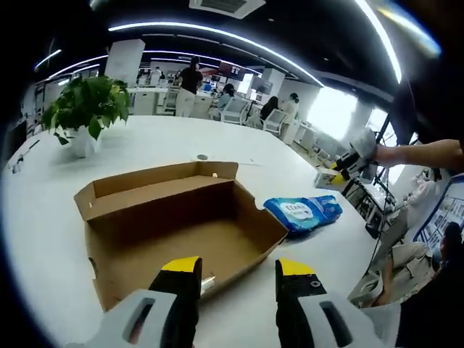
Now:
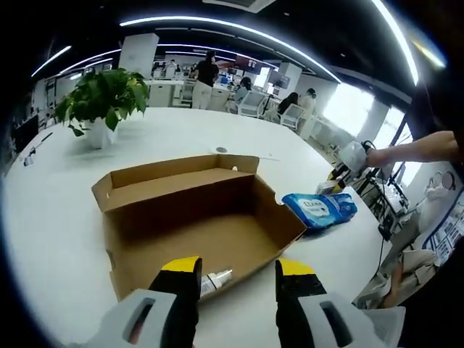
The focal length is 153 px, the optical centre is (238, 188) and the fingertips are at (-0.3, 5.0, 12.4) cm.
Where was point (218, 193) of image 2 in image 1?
[198, 199]
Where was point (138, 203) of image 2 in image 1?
[120, 211]
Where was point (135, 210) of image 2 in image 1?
[117, 218]
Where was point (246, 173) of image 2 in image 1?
[225, 179]
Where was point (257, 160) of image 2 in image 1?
[236, 166]
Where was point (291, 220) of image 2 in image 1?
[272, 225]
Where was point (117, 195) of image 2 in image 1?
[100, 204]
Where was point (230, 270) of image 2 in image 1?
[213, 277]
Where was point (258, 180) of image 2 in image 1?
[237, 186]
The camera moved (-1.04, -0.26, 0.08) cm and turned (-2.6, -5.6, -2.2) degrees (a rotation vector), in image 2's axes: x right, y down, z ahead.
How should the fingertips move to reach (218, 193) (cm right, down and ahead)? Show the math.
In image 1: (198, 199)
Lens distortion: small
With the camera's turn undone = (198, 199) rotated by (2.6, 5.6, 2.2) degrees = (213, 191)
Shift in x = 213 - 218 = -5 px, too small to triangulate
Depth ≈ 28.3 cm
Right of the camera ≈ -3.8 cm
Down from the camera ≈ 0.8 cm
Offset = (right, down, depth) - fingertips = (-3.8, 0.8, 28.3) - (-0.3, 5.0, 12.4) = (-3.5, -4.2, 15.9) cm
Between the fingers? no
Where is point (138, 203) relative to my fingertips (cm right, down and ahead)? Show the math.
In image 1: (120, 211)
Lens distortion: too large to triangulate
Depth ≈ 18.6 cm
Right of the camera ≈ -14.6 cm
Down from the camera ≈ 2.1 cm
Offset = (right, down, depth) - fingertips = (-14.6, 2.1, 18.6) - (-0.3, 5.0, 12.4) = (-14.3, -2.9, 6.2) cm
Between the fingers? no
